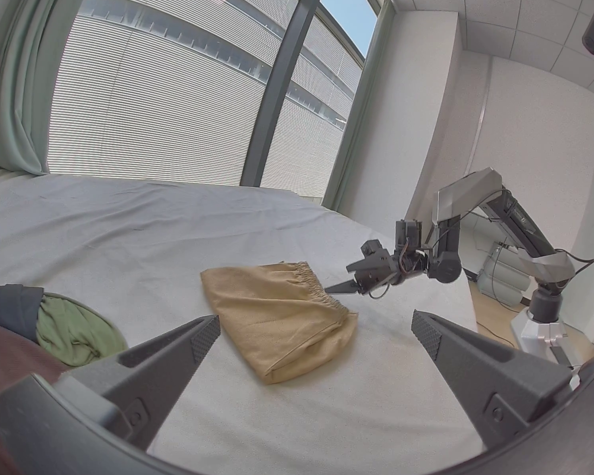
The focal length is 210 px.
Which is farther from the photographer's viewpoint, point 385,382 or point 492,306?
point 492,306

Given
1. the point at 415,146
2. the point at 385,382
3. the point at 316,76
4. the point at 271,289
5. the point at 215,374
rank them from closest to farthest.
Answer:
1. the point at 215,374
2. the point at 385,382
3. the point at 271,289
4. the point at 316,76
5. the point at 415,146

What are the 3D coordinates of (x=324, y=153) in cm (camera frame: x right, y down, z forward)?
(28.4, -86.7, 199.8)

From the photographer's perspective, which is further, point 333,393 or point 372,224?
point 372,224

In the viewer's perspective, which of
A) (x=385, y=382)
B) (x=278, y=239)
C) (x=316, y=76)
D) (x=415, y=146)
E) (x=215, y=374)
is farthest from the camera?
(x=415, y=146)

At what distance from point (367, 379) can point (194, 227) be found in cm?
59.9

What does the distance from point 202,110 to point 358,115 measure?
1.56 meters

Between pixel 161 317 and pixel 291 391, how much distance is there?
0.23 metres

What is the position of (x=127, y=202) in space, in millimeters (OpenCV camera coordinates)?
(-591, -103, 593)

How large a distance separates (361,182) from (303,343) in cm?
208.3

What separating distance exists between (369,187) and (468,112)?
1.79 meters

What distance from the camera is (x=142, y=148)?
91.3cm

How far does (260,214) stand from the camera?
0.92 m

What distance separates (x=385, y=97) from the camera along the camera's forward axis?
1.78m

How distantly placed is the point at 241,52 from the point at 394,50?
5.950 ft

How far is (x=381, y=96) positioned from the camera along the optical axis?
179.9 cm

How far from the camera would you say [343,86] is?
1.75m

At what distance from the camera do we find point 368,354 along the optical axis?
34.6cm

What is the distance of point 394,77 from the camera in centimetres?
167.5

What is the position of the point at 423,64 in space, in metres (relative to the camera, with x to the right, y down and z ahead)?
(1.330, -1.823, 1.477)

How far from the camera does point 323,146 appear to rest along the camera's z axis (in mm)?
1942

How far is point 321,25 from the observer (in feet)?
4.11

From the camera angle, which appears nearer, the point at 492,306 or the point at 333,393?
the point at 333,393
